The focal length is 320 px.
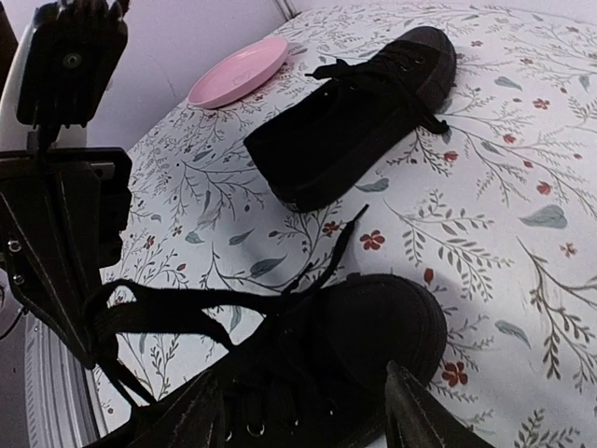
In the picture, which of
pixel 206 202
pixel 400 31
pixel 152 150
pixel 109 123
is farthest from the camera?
pixel 109 123

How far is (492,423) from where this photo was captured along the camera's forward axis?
11.6cm

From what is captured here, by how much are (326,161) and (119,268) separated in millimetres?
277

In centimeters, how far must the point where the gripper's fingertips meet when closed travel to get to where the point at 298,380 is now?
4.3

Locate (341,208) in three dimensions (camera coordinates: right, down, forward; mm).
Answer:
(32, -11, 243)

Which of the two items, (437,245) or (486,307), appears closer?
(486,307)

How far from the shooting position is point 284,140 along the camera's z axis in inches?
8.74

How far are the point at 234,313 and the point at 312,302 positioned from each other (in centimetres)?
8.8

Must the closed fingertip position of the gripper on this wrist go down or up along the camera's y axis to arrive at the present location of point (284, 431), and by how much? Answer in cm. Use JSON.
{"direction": "down", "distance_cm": 3.8}

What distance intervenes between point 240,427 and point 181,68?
726 mm

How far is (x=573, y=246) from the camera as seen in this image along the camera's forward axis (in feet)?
0.468

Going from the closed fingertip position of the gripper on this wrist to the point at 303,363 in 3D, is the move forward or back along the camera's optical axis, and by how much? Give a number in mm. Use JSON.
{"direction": "forward", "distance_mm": 45}

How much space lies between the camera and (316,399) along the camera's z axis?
0.408ft

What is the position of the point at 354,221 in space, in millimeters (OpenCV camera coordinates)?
(40, -1, 230)

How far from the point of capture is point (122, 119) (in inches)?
24.02

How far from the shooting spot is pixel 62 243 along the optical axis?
0.324 ft

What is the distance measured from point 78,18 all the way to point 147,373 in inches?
10.01

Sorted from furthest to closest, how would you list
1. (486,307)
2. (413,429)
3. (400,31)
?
(400,31) → (486,307) → (413,429)

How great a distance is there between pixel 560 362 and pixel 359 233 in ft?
0.511

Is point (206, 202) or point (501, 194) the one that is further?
point (206, 202)

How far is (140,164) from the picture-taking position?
50.2 centimetres

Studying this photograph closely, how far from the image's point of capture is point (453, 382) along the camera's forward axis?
138 millimetres

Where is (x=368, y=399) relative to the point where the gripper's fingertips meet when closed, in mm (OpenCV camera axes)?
(28, 23, 26)

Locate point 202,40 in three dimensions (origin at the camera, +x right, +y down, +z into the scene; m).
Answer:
(-0.225, -0.422, 0.634)

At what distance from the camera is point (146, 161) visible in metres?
0.491

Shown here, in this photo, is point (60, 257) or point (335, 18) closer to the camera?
point (60, 257)

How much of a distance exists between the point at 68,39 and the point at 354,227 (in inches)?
7.98
